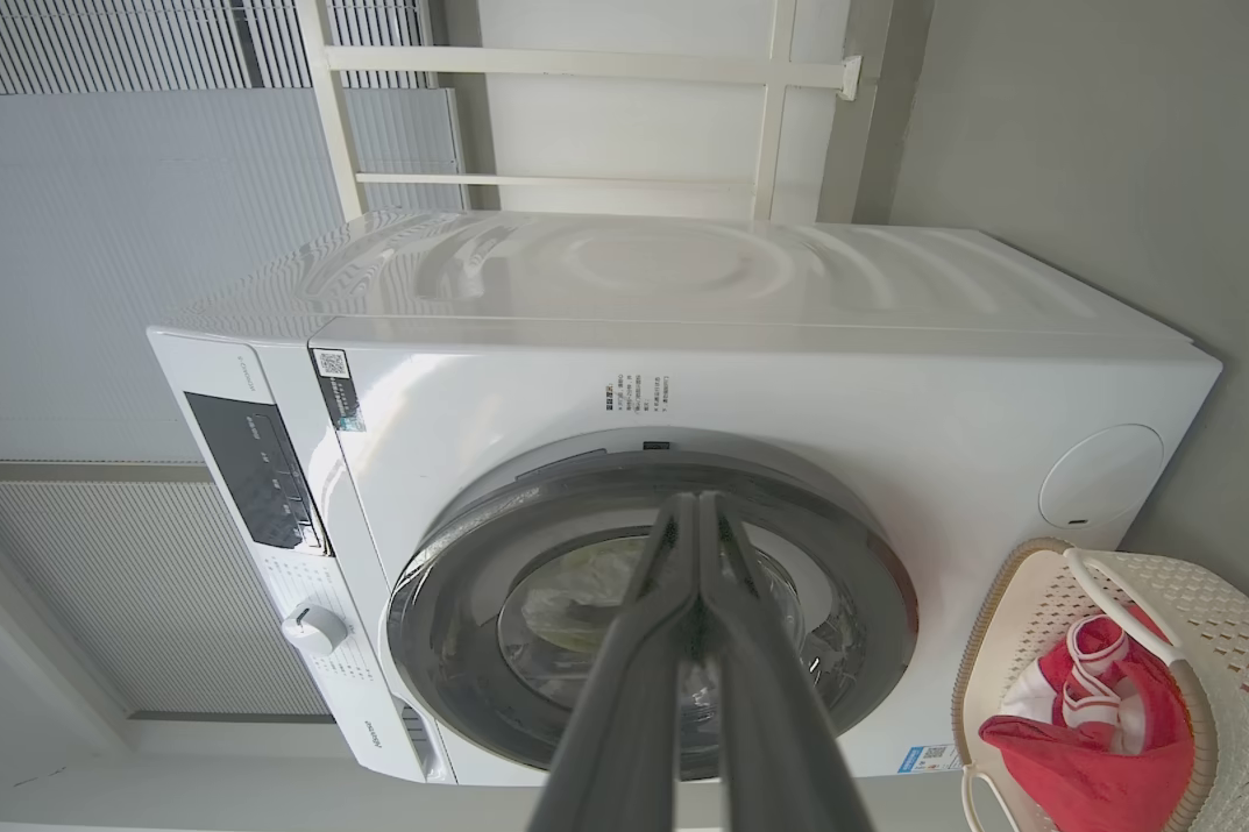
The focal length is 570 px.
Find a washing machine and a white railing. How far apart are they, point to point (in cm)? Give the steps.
Washing machine: pixel (476, 376), depth ≈ 38.7 cm
White railing: pixel (781, 73), depth ≈ 93.8 cm
Offset across the image ≈ 61.9 cm
Depth offset = 93.8 - 38.7 = 55.1 cm
Distance = sqrt(offset across the image^2 + depth offset^2) = sqrt(61.9^2 + 55.1^2) = 82.9 cm
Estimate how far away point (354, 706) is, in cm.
61.5
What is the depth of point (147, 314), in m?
1.119
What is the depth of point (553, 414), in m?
0.401
